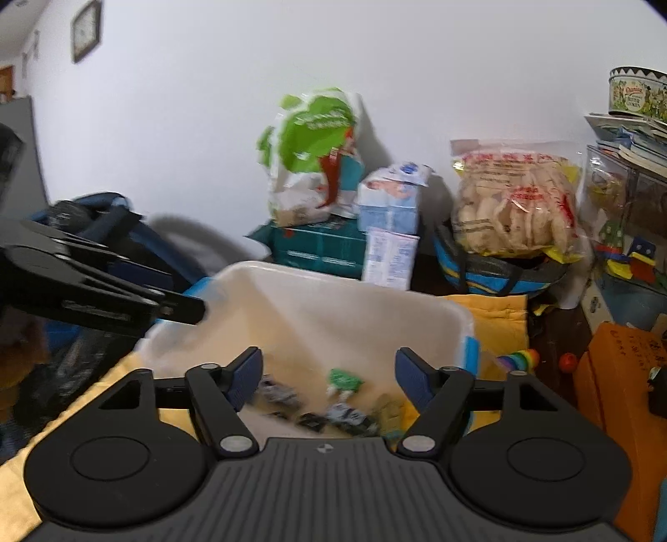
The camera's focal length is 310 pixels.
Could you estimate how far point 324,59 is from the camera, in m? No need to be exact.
0.56 metres

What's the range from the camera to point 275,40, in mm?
563 millimetres

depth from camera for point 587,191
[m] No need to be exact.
0.43 metres

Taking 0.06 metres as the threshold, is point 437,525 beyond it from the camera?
no

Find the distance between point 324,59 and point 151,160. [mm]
725 millimetres

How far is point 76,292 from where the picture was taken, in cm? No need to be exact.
10 centimetres

